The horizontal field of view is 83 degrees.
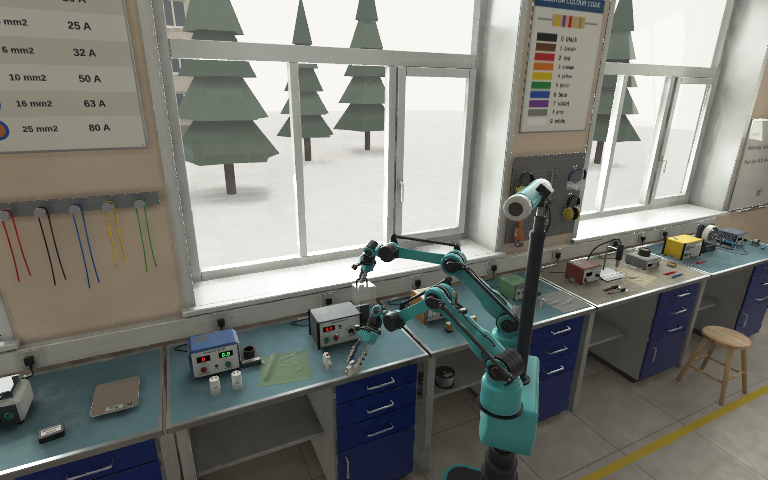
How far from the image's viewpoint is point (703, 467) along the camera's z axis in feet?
8.483

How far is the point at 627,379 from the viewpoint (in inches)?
132.51

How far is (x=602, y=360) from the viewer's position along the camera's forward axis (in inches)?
139.91

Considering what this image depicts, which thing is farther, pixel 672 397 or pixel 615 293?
pixel 672 397

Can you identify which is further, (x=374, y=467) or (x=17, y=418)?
(x=374, y=467)

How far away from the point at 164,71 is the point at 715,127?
4786 millimetres

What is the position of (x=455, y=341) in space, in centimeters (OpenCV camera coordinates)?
(37.9, 53.8, 228.5)

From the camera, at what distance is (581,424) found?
2.908 meters

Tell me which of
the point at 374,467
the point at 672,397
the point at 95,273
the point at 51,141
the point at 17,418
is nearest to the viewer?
the point at 17,418

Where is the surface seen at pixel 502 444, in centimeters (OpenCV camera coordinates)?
(46.6, 80.3, 169.5)

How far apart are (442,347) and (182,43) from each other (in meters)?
2.033

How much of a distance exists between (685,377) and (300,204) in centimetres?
325.8

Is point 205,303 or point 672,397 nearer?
point 205,303

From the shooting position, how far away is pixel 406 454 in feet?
7.820

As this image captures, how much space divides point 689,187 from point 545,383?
305.1cm

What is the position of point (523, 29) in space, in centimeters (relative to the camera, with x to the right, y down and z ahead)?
(85.1, -128.5, 263.3)

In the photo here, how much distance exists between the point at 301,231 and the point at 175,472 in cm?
145.6

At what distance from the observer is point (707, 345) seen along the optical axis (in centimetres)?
383.9

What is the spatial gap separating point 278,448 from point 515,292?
5.325ft

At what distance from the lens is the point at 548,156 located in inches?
118.80

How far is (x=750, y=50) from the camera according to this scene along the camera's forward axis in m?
3.869

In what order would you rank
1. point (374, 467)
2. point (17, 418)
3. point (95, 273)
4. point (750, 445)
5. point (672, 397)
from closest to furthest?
point (17, 418) < point (95, 273) < point (374, 467) < point (750, 445) < point (672, 397)

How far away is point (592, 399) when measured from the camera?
10.322 feet
